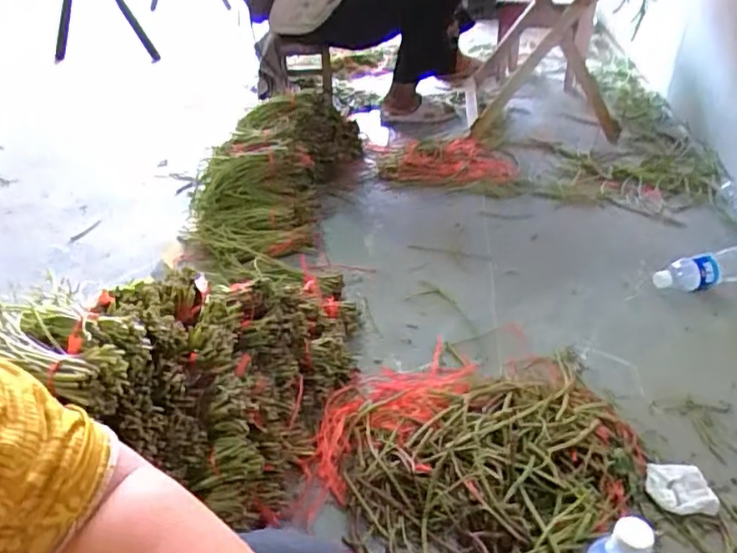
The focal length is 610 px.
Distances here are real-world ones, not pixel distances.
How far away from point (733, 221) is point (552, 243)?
1.655 ft

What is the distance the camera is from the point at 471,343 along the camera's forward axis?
3.630 feet

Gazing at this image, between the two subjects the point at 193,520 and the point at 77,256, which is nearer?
the point at 193,520

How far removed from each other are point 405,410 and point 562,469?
0.236 metres

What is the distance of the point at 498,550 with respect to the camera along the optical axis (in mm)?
772

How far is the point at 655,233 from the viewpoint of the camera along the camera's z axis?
57.81 inches

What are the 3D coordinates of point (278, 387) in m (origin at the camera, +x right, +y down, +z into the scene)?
(-0.131, 0.160, 0.876)

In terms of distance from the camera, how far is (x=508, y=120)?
2.215 m

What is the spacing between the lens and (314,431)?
916 millimetres

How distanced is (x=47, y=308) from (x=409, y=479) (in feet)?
1.749

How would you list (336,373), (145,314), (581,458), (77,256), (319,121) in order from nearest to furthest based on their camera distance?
(145,314), (581,458), (336,373), (77,256), (319,121)

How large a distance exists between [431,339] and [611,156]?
3.460 ft

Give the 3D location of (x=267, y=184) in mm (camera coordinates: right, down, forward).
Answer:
(-241, -217, 1434)

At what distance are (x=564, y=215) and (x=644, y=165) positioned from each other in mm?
473

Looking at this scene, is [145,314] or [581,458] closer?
[145,314]

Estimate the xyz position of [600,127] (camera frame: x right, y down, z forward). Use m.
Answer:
(0.731, -0.472, 1.981)

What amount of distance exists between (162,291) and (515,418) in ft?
1.849

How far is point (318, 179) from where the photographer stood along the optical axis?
1.653 metres

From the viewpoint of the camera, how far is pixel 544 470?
84.9 centimetres

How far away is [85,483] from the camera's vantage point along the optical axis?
9.33 inches

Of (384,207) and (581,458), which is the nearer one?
(581,458)

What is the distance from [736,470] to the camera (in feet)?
2.992

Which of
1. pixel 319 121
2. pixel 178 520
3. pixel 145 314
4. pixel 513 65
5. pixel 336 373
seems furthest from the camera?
pixel 513 65
